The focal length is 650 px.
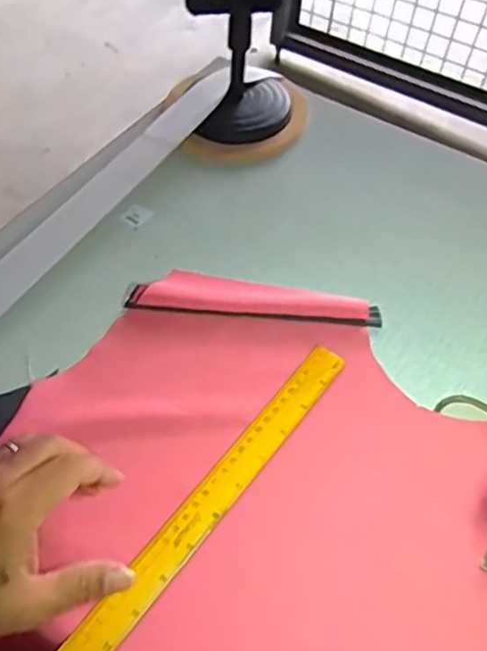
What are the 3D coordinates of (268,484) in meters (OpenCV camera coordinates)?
(0.015, 0.105, 0.438)

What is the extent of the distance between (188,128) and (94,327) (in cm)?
23.3

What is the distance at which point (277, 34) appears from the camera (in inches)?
77.71

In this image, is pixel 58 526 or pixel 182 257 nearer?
pixel 58 526

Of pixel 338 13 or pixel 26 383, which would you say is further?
pixel 338 13

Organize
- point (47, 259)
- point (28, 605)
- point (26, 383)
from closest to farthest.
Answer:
point (28, 605) < point (26, 383) < point (47, 259)

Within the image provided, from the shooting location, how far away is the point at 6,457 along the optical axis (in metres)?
0.370

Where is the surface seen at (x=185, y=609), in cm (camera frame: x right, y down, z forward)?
(-3.6, 17.3, 39.7)

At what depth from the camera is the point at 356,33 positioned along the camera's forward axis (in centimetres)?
188.2

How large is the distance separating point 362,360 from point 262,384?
78mm

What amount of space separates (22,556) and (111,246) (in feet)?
0.925

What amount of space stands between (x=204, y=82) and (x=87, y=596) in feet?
1.648

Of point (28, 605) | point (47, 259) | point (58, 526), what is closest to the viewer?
point (28, 605)

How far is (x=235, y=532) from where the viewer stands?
0.419m

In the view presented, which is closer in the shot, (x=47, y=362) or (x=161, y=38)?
(x=47, y=362)

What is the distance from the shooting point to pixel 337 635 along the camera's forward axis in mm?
403

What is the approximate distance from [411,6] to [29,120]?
3.459 feet

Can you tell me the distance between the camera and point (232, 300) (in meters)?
0.520

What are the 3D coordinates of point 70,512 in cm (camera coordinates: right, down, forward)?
(-11.3, 12.2, 41.5)

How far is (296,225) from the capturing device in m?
0.599

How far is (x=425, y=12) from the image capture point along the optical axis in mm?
1726

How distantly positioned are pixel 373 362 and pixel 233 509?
6.18 inches

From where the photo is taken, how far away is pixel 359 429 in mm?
465
